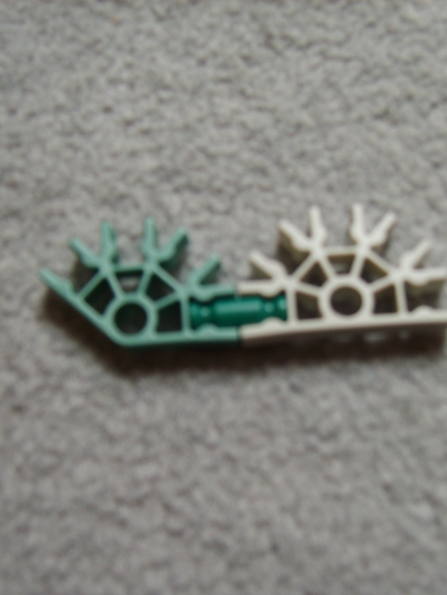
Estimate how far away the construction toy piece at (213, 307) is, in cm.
14.6
